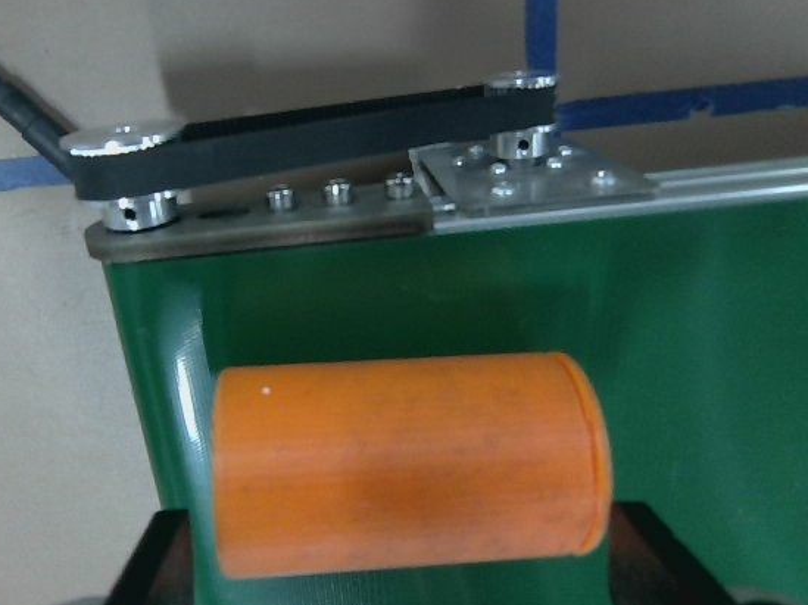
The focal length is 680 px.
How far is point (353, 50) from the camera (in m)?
0.209
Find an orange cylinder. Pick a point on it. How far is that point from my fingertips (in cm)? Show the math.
Where the fingertips would meet: pixel (394, 521), depth ≈ 16.0 cm
Orange cylinder: pixel (390, 464), depth ≈ 14.7 cm
Forward = object depth − fingertip depth = 14.7 − 16.0 = -1.3 cm
Right of the fingertips ≈ -0.2 cm
Down from the fingertips ≈ -1.7 cm
Total distance = √(forward² + right² + down²) = √((-1.3)² + (-0.2)² + (-1.7)²) = 2.1 cm
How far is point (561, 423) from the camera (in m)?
0.152
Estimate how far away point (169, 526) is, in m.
0.136
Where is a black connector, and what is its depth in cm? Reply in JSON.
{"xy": [37, 127], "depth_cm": 20.7}
